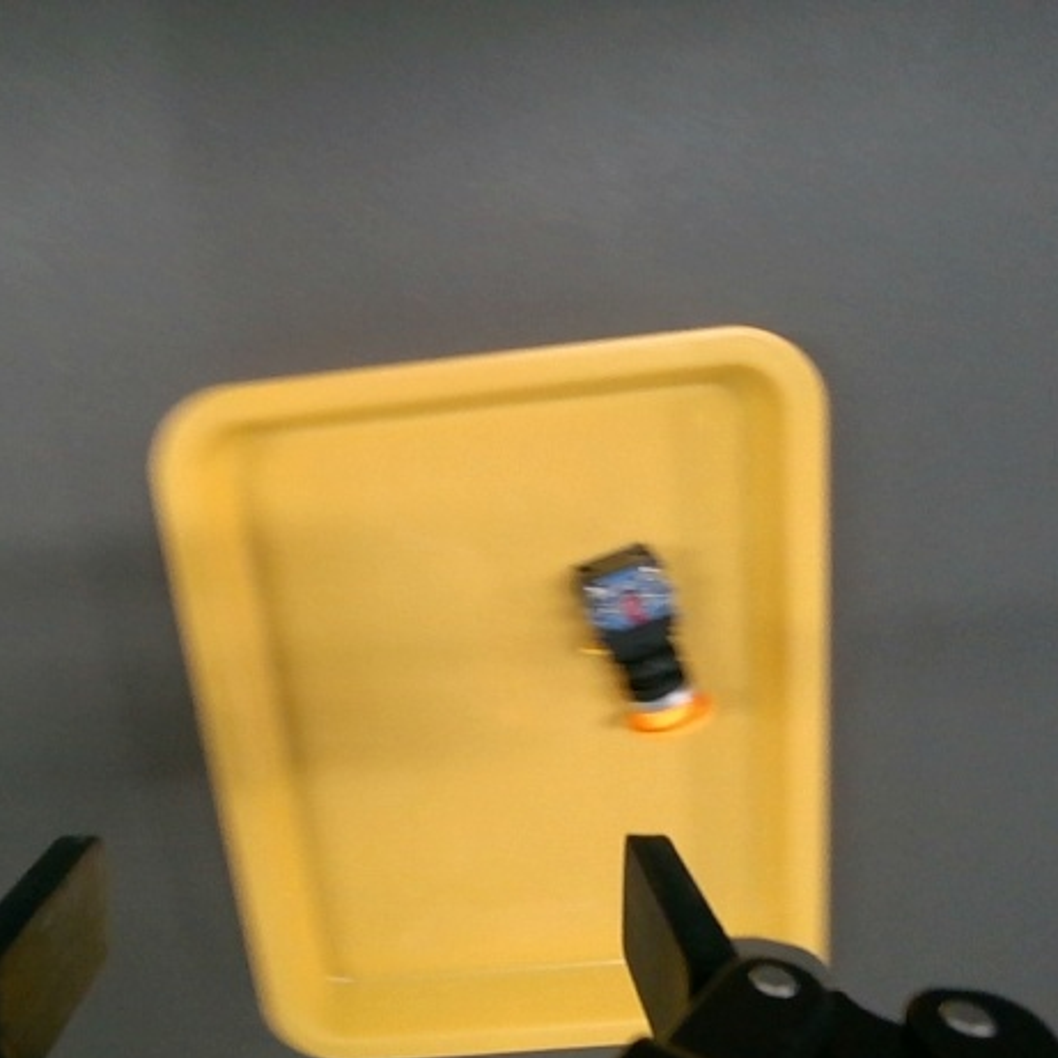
Question: will need to grip the yellow tray, how wide is it
Options: 26.7 cm | 12.3 cm
Answer: 26.7 cm

Question: How much distance separates the camera from the yellow tray?
Options: 42.2 cm | 72.6 cm | 24.5 cm
Answer: 42.2 cm

